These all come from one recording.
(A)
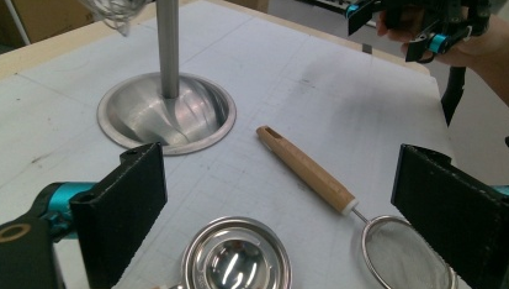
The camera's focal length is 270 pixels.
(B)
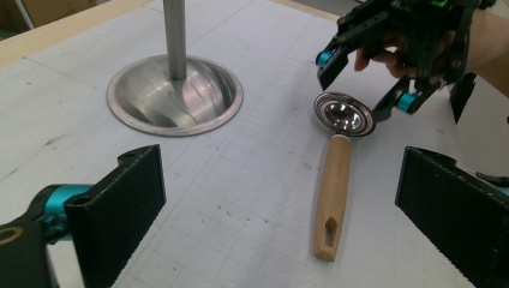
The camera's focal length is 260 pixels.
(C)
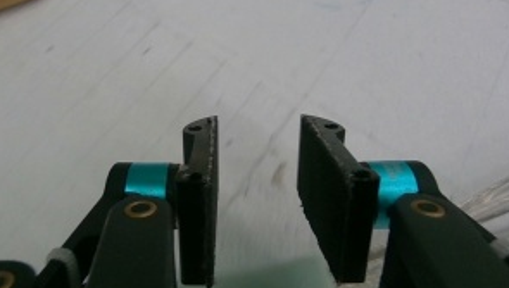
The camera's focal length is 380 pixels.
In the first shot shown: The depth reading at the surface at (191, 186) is 231 millimeters.
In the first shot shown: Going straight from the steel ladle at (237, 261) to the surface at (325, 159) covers 153 millimeters.
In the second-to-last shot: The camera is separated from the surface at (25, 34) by 357 millimeters.
